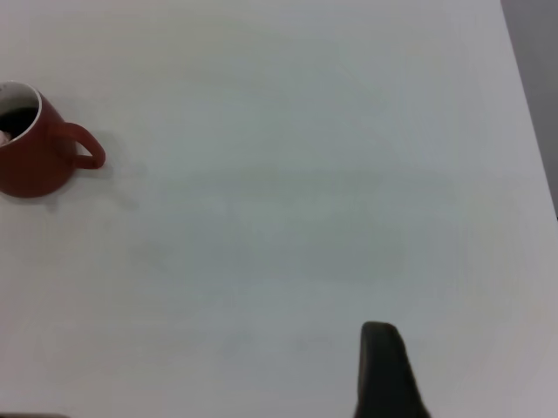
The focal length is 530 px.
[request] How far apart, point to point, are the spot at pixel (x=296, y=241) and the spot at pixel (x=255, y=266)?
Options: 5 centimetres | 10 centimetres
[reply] 5 centimetres
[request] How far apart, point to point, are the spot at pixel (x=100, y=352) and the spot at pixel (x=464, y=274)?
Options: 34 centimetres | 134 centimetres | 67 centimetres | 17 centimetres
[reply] 34 centimetres
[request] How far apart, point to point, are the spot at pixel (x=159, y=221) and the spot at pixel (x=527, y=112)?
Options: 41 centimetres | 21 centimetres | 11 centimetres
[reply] 41 centimetres
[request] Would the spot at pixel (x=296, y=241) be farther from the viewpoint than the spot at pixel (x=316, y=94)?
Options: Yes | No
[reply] No
